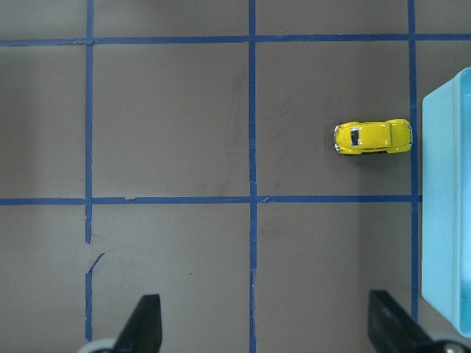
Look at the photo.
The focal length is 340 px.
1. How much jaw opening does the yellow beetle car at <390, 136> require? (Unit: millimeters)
That'd be about 42 mm.
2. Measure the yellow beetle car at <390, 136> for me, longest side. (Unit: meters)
I'd say 0.106 m.
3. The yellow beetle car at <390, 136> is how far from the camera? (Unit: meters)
0.473 m.
